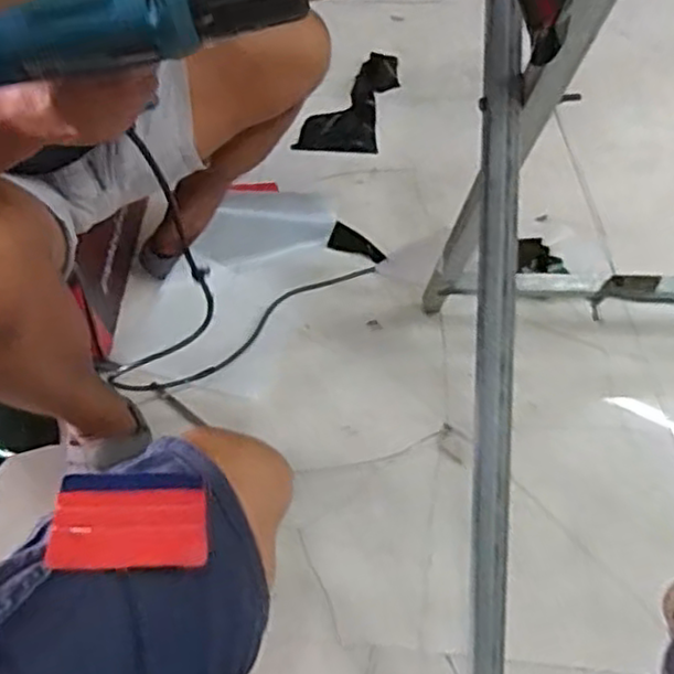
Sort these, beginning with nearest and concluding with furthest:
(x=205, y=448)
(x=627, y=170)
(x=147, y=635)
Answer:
(x=147, y=635), (x=205, y=448), (x=627, y=170)

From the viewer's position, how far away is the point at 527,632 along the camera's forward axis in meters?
0.820

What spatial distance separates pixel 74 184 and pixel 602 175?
983 millimetres

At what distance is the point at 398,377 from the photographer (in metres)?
1.075

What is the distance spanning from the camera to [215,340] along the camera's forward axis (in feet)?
3.616

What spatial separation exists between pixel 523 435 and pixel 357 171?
64.8 cm

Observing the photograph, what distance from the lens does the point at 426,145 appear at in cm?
151.2

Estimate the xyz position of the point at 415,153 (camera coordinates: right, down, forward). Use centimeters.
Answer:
(15.2, -37.2, 149.7)

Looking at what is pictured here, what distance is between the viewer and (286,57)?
0.948 metres

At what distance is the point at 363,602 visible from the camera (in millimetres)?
849

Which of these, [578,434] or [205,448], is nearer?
[205,448]

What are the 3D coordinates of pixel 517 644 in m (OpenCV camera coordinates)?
(0.173, 0.296, 0.822)

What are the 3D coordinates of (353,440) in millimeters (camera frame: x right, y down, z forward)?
(16, 125, 997)

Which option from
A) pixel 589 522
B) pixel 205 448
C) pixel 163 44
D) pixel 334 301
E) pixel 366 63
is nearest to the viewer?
pixel 163 44

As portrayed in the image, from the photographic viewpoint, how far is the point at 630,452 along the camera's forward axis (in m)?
0.977

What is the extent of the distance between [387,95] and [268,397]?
0.923 metres

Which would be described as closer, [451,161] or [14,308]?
[14,308]

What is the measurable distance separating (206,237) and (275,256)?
11.9cm

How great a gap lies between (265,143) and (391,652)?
0.645 m

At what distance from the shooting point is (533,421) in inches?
41.99

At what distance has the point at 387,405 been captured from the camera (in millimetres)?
1039

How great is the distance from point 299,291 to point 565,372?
1.330 feet

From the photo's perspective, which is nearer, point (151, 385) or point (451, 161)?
point (151, 385)
